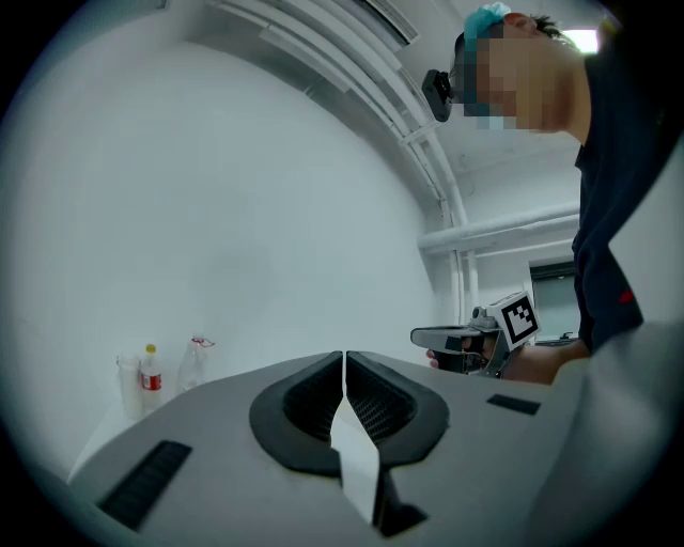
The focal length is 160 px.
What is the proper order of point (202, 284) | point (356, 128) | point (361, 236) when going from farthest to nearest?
point (356, 128)
point (361, 236)
point (202, 284)

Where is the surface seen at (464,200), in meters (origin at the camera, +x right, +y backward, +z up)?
(1.580, -1.713, 0.949)

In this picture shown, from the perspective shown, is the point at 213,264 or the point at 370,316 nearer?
the point at 213,264

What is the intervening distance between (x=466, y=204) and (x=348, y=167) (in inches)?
65.72

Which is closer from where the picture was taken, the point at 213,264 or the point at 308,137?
the point at 213,264

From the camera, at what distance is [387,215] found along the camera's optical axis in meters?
1.310

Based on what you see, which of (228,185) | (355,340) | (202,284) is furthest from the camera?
(355,340)

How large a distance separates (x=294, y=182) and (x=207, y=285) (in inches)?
23.93

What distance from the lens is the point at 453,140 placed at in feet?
5.002

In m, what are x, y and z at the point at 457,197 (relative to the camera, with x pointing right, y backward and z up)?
(1.270, -1.472, 0.841)

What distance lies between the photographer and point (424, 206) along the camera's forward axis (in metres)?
2.114

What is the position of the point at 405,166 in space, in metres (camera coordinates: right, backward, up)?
(0.860, -1.909, 1.475)

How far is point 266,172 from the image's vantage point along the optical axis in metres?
0.627

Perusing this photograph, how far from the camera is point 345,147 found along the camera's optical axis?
105.7cm

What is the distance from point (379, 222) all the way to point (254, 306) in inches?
40.87

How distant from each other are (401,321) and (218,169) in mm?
1489

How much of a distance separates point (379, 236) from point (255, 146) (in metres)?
0.960

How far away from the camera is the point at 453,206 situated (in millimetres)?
1740

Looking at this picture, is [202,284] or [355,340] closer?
[202,284]

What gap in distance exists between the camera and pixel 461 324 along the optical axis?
1.437 metres

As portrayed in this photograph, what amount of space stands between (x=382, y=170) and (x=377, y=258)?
94.2 centimetres

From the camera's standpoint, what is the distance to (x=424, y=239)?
1676mm

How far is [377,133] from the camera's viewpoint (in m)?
1.516
